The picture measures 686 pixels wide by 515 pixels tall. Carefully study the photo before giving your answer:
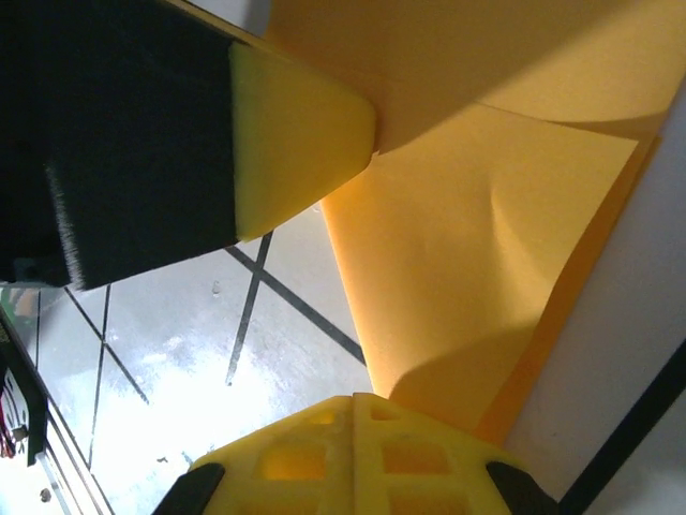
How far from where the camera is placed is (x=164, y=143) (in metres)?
0.07

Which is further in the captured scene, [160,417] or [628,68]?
[160,417]

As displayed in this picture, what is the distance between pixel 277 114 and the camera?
0.07 m

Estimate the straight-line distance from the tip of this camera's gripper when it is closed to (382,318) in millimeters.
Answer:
25

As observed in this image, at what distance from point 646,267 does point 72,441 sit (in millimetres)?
332

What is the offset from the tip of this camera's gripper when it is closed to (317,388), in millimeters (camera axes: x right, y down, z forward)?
(-9, 3, 31)

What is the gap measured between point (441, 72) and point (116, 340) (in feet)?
0.67

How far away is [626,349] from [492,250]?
2.9cm

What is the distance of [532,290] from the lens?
8.1 cm

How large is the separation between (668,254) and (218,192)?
0.08 m

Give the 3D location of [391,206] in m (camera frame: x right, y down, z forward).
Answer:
(0.012, -0.013, 0.100)

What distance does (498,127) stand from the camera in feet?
0.27

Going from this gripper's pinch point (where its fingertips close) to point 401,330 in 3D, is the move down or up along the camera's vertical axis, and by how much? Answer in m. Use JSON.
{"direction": "up", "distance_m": 0.018}

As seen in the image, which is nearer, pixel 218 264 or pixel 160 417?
pixel 218 264

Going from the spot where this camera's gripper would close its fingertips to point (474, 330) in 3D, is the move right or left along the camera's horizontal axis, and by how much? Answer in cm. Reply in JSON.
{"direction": "right", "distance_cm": 2.6}

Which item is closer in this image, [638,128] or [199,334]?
[638,128]

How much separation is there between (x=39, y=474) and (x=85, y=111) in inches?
15.20

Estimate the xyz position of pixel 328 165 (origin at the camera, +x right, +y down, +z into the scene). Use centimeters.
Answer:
(-0.3, -2.0, 8.9)

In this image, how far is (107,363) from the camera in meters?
0.23

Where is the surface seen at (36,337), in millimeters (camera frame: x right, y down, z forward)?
(-225, 55, 308)

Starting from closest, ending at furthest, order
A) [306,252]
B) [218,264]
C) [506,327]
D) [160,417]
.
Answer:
[506,327], [306,252], [218,264], [160,417]

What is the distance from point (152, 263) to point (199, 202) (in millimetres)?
15

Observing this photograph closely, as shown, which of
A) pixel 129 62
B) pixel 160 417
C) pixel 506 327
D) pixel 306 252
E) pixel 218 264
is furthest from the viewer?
pixel 160 417

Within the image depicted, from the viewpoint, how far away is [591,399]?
0.255 feet

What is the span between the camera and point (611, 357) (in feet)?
0.25

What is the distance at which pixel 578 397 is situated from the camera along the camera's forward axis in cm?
7.9

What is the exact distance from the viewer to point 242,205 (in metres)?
0.08
